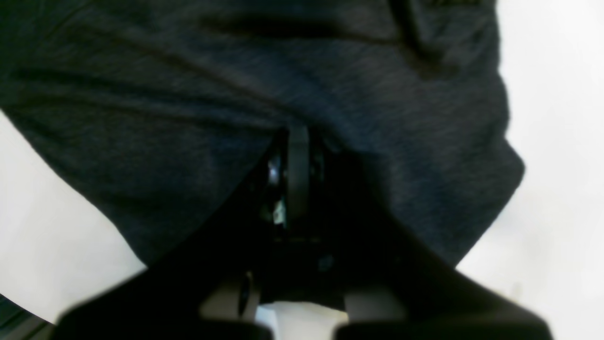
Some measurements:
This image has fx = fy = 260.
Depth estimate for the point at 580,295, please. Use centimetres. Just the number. 11.4
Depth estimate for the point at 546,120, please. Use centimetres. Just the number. 9.9
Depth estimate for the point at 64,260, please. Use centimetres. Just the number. 14.6
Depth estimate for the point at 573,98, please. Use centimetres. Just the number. 9.5
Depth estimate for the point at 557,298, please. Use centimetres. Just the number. 11.5
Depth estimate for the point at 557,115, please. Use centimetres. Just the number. 9.8
